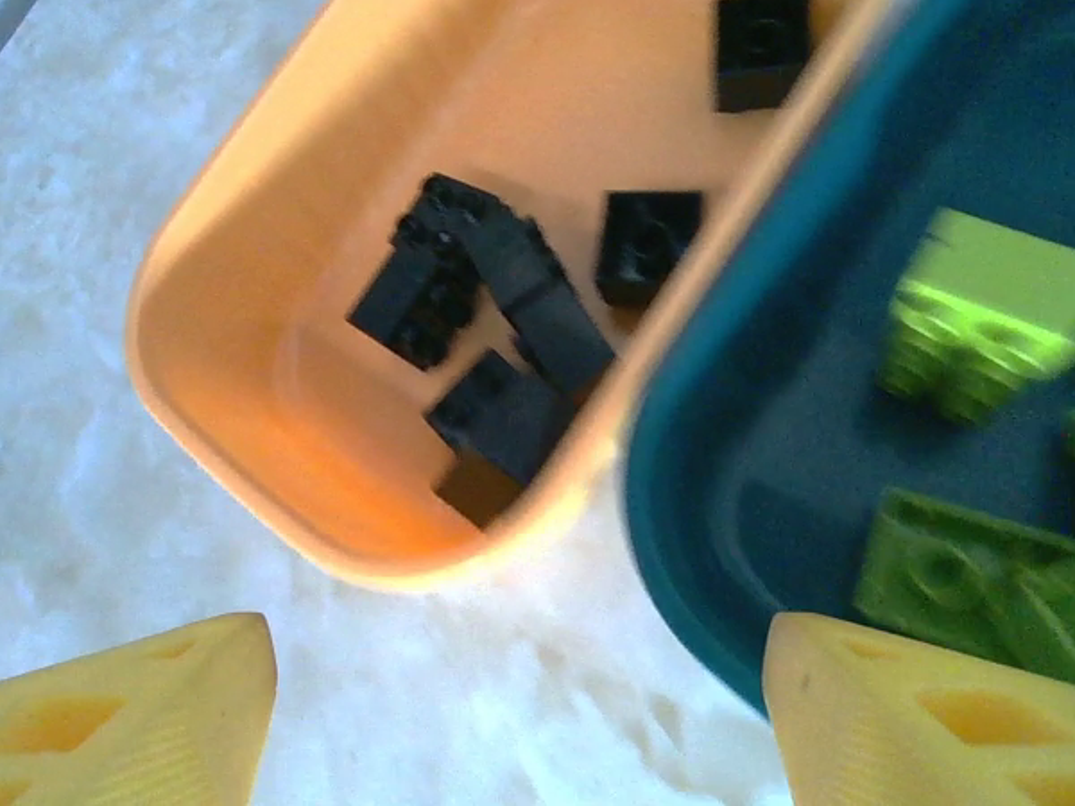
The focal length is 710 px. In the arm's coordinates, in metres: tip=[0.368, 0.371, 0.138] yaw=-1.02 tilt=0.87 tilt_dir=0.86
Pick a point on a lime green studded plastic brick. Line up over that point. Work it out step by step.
Lime green studded plastic brick: pixel (988, 308)
Where the gripper would land: (661, 649)
Gap right in the picture: about 0.081 m
Gap up in the picture: about 0.064 m
Picture right, in the arm's axes = (cos(yaw), sin(yaw)) = (cos(-1.02), sin(-1.02)) = (0.523, -0.852)
Picture up, in the arm's axes = (-sin(yaw), cos(yaw)) = (0.852, 0.523)
Move = gap right * picture right + gap up * picture up = 0.081 * (0.523, -0.852) + 0.064 * (0.852, 0.523) = (0.097, -0.036) m
New position = tip + move = (0.368, 0.371) + (0.097, -0.036) = (0.465, 0.335) m
Length of the move = sqrt(0.097^2 + (-0.036)^2) = 0.103 m
Lined up before the move (within 0.02 m)? 0.103 >= 0.02, so no
